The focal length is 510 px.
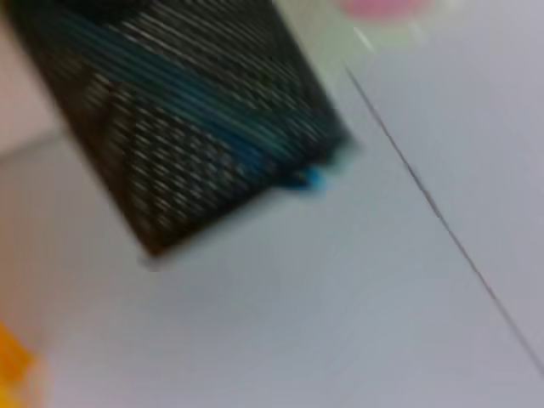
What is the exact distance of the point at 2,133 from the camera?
0.274 meters

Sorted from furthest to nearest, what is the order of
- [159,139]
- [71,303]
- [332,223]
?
1. [332,223]
2. [71,303]
3. [159,139]

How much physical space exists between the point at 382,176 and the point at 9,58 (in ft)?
0.995

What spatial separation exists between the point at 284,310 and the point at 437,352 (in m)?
0.144

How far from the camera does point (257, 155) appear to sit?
142mm

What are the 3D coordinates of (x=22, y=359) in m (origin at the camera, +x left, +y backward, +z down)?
(0.146, -0.297, 0.089)

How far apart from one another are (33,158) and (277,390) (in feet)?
0.723

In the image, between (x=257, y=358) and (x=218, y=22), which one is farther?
(x=257, y=358)

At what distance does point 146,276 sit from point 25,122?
118 mm

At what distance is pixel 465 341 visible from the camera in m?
0.439

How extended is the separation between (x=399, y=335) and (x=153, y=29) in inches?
13.15

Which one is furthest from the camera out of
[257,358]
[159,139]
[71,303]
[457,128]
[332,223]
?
[457,128]

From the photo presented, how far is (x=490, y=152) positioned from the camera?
1.598 ft

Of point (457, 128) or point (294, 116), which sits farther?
point (457, 128)

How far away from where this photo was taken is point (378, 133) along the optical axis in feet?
1.453

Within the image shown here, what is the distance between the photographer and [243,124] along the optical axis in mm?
142

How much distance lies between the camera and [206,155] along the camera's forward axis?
0.460ft

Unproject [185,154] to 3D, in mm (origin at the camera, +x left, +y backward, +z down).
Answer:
(25, -141, -14)

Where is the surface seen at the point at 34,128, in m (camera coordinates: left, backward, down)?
(0.137, -0.294, -0.043)

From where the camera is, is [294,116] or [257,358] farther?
[257,358]

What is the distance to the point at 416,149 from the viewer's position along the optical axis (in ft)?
1.499

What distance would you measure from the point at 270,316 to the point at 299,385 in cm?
5.2

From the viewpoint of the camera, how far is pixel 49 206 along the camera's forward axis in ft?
1.045
